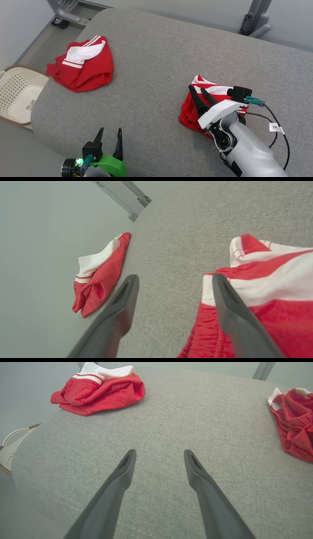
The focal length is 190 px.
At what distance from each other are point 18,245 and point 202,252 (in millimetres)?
795

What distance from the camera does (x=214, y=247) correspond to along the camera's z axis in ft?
0.645

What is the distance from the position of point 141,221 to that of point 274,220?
319mm

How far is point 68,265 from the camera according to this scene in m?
0.834

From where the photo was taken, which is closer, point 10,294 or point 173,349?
point 173,349

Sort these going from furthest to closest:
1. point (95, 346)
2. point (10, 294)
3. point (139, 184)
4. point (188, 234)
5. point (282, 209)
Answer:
point (139, 184), point (10, 294), point (188, 234), point (282, 209), point (95, 346)

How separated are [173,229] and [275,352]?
24.9cm

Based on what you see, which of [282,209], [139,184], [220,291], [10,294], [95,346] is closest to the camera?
[95,346]

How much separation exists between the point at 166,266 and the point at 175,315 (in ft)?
0.256

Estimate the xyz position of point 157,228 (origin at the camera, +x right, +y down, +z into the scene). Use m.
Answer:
(0.003, -0.075, 0.340)

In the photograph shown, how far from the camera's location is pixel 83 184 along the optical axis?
828 millimetres

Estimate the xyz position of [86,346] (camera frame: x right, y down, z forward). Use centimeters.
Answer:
(-2.5, 2.7, 6.8)

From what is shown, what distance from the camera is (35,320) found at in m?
0.796

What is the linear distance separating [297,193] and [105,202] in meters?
0.848

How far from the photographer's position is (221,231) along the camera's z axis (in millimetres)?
202

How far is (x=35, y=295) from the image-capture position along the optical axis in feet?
2.584

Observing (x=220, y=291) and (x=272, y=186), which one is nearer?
(x=220, y=291)

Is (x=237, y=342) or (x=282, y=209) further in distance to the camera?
(x=282, y=209)

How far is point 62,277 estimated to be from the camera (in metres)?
0.830

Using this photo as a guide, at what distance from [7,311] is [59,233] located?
36.2 cm

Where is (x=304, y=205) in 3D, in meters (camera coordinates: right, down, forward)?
(0.121, -0.051, 0.141)

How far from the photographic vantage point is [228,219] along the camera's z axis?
204 mm

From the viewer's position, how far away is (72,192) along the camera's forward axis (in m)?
0.811
